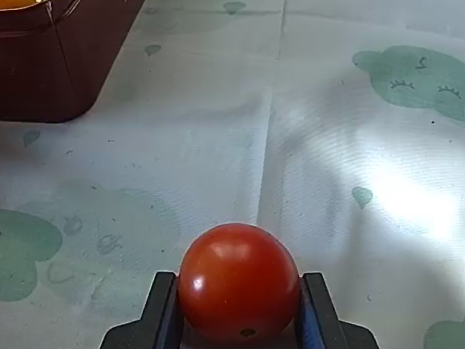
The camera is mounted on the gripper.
Ignore everything else; how wide is the tomato at pixel (238, 291)?
Answer:
29 millimetres
